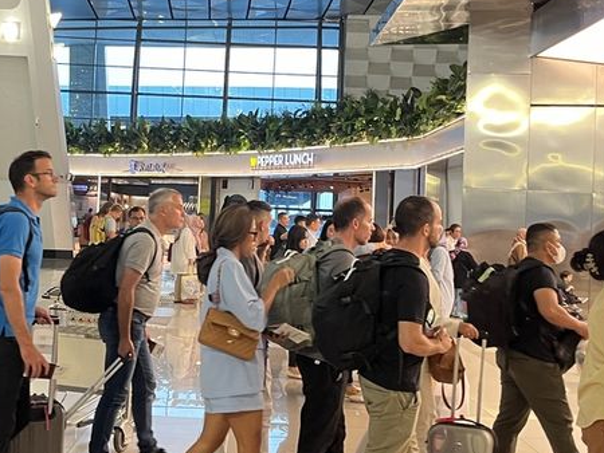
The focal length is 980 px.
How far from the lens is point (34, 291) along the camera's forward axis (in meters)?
4.05

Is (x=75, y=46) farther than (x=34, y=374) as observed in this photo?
Yes

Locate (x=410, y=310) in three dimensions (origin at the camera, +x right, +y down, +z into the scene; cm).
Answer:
(40, 31, 375)

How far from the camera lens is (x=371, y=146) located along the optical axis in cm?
2145

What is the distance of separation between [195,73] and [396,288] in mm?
26839

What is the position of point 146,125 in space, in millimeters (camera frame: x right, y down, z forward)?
(-4525, -2959, 28166)

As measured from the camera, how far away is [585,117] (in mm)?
13369

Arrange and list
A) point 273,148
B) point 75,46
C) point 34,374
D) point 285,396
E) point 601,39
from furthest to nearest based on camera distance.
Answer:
point 75,46 > point 273,148 > point 601,39 > point 285,396 > point 34,374

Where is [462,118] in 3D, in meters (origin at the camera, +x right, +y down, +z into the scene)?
(2.51, -1.72, 15.65)

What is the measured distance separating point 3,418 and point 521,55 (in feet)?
35.1

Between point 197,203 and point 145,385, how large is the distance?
22.6 metres

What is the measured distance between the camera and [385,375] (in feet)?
12.8

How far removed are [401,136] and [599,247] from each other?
16656 mm

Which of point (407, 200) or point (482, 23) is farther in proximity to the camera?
point (482, 23)

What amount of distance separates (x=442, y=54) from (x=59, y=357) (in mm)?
25453

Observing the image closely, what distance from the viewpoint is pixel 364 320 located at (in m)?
3.84

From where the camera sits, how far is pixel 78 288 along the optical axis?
15.6ft

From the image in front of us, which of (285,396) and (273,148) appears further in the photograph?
(273,148)

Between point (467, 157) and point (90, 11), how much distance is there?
56.9ft

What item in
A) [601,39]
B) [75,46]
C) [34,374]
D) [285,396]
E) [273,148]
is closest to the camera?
[34,374]

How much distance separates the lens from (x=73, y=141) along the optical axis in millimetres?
28259

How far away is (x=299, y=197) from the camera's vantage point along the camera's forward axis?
93.9 feet

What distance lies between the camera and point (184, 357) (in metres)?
9.98
